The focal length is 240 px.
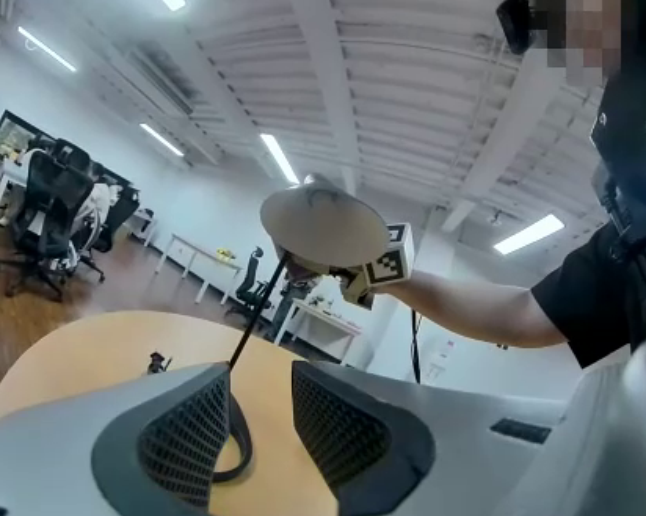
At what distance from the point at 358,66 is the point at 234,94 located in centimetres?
180.7

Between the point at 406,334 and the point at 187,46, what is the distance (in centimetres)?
465.4

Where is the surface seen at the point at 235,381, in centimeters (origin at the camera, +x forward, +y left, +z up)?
(50.6, 19.3, -30.0)

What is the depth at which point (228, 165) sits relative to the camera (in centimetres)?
454.1

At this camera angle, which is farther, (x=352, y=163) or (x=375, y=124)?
(x=352, y=163)

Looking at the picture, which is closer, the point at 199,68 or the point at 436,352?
the point at 199,68

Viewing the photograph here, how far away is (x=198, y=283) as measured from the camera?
404.2 centimetres

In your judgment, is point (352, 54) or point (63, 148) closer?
point (63, 148)

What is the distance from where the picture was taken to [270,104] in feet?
8.90

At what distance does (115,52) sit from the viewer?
1.60 meters

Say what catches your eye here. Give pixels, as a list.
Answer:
- lamp (323, 223)

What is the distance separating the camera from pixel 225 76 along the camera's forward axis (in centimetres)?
231.6

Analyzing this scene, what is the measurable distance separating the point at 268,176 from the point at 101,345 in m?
4.46

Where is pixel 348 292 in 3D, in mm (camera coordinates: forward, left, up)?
(423, -46, -60)

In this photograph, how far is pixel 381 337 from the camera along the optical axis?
3621mm

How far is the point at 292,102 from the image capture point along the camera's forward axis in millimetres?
2594

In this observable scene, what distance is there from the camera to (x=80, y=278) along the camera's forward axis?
5.081 ft

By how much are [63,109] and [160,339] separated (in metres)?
5.16
